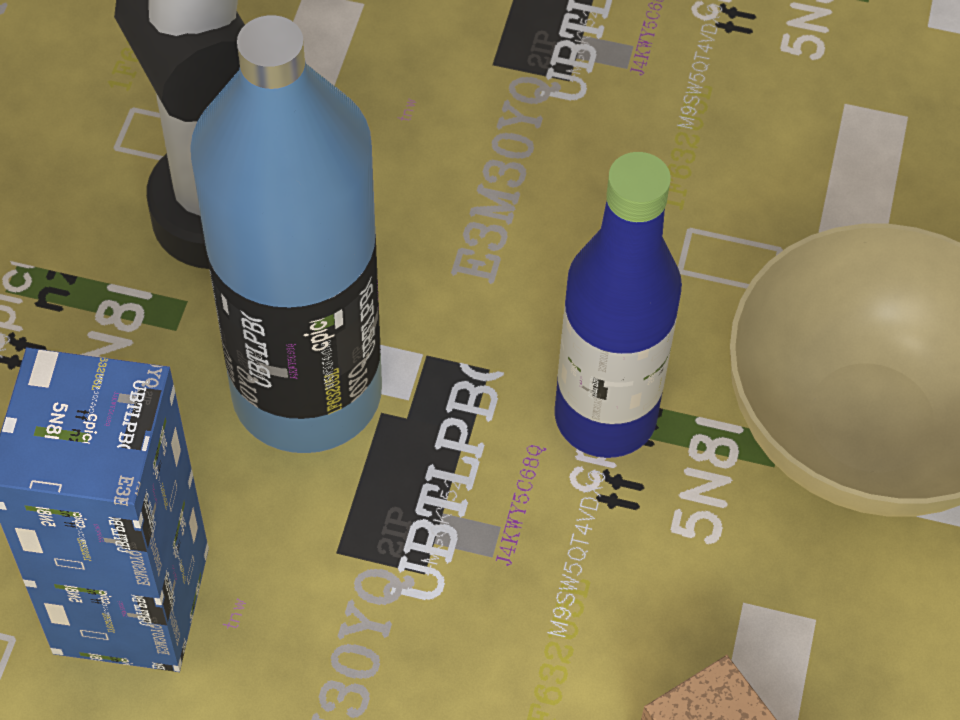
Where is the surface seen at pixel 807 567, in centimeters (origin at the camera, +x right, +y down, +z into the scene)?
(18.2, 11.6, 115.2)

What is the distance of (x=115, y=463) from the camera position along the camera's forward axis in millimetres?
953

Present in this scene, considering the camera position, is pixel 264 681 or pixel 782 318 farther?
pixel 782 318

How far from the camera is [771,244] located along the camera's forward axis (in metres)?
1.264

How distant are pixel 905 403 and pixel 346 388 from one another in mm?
327

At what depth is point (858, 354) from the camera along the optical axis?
1218 mm

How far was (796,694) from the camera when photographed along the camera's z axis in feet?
3.650

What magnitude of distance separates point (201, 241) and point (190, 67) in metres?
0.156

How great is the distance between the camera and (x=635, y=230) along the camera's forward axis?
3.334 feet

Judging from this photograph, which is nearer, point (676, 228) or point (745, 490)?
point (745, 490)

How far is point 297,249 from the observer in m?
1.007

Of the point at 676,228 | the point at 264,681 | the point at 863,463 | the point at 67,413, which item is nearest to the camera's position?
the point at 67,413

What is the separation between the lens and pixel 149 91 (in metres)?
1.316

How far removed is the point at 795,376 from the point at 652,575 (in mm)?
153

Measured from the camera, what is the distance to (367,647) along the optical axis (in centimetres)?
112.2

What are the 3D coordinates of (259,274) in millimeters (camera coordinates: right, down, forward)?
(-110, -42, 1027)

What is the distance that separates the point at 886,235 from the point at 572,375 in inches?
8.25
